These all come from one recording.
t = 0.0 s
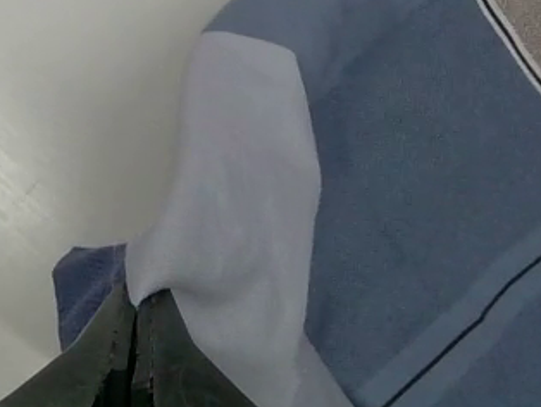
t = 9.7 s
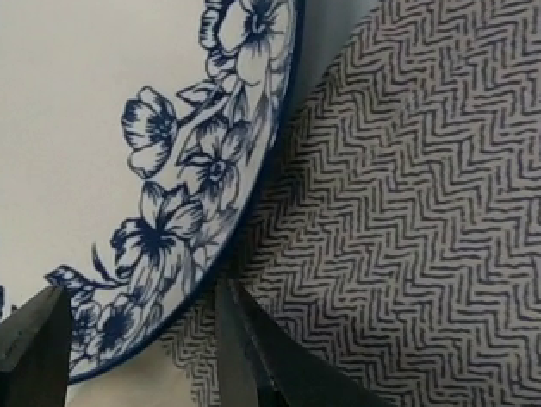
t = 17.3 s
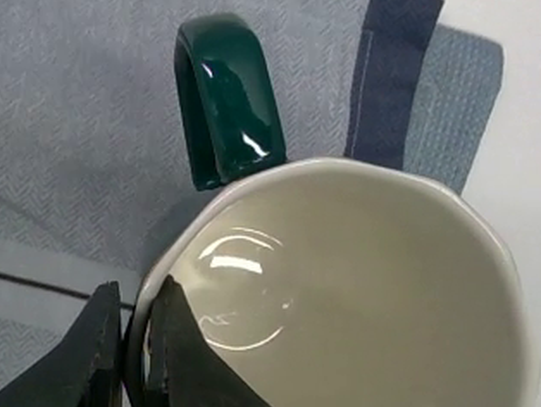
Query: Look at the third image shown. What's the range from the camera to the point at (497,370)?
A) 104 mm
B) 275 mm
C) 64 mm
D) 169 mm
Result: D
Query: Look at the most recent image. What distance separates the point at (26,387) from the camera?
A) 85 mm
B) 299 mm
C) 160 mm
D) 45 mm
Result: A
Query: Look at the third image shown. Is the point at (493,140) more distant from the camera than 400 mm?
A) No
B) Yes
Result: A
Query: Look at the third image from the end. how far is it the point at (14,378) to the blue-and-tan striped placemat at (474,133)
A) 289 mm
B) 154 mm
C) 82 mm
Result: A
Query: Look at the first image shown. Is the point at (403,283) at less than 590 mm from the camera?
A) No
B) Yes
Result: B
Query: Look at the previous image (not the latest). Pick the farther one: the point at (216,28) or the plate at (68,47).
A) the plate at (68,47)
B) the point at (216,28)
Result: A
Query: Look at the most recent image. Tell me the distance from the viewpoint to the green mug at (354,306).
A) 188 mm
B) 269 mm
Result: A
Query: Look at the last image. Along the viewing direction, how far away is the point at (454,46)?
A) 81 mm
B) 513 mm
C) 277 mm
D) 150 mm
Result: C
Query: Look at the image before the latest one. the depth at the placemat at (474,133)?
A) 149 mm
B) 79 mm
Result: A
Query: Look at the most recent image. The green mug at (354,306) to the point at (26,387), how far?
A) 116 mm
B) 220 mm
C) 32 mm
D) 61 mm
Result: A
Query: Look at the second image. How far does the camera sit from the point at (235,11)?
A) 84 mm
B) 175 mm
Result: B
